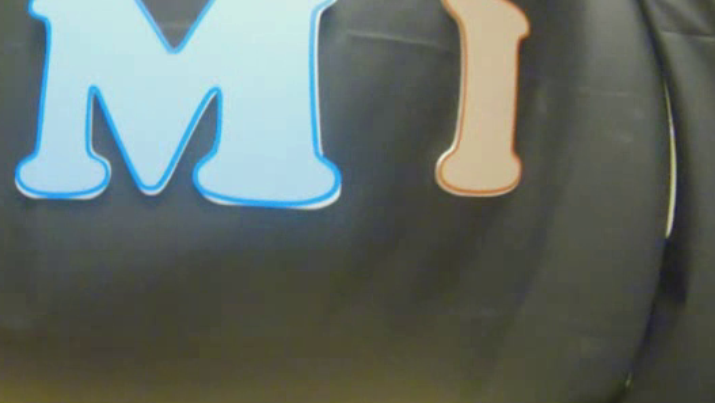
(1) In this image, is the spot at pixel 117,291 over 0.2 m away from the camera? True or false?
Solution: True.
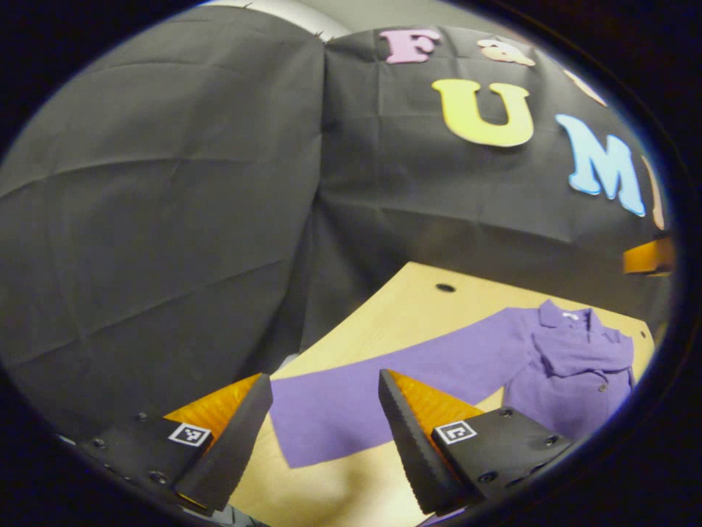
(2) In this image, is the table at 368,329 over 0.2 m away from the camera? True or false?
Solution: True.
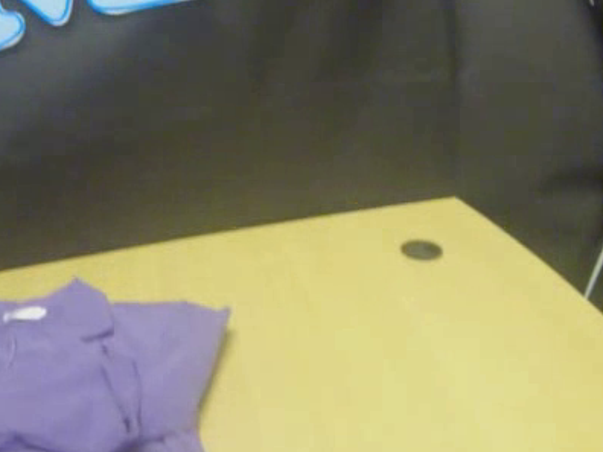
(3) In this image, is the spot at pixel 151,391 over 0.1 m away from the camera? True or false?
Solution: True.
